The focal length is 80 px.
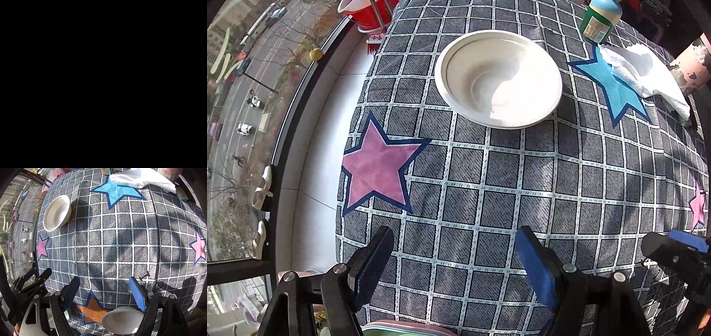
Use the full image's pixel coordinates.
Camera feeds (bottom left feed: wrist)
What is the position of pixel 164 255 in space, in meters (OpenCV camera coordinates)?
(0.151, 0.000, 0.158)

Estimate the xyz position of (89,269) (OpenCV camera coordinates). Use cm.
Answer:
(-4.1, 3.8, 21.2)

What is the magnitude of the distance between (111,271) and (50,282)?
27.1cm

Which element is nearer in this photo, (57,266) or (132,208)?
(132,208)

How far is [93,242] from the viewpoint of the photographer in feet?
0.66

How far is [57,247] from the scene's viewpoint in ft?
0.79

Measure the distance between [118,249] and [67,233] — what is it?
0.16 m

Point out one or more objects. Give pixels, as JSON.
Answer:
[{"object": "pale sponge", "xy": [181, 194]}]

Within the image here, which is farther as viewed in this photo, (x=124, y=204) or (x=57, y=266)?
(x=57, y=266)

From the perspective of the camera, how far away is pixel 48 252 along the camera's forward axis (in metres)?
0.26

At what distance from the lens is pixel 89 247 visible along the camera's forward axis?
8.11 inches

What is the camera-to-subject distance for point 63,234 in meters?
0.23

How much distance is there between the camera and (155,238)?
159 mm

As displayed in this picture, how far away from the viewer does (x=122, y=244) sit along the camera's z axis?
0.600 ft

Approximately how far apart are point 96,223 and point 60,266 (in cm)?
18.5

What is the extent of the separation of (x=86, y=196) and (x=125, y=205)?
0.424 feet

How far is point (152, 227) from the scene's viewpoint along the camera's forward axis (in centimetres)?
15.8
